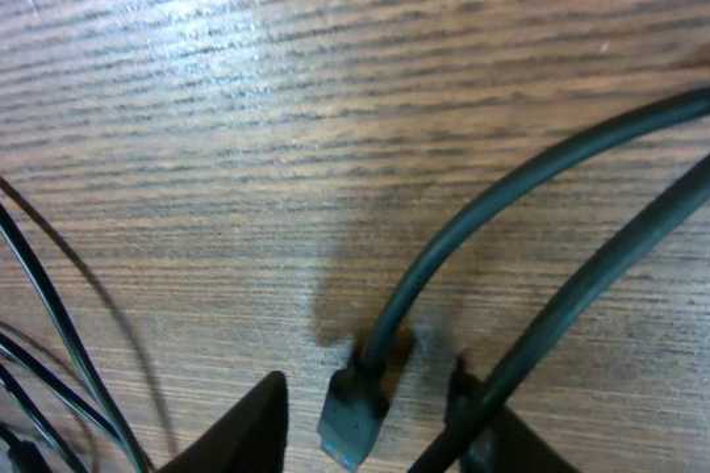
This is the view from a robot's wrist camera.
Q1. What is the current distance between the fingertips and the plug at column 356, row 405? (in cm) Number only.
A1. 0.5

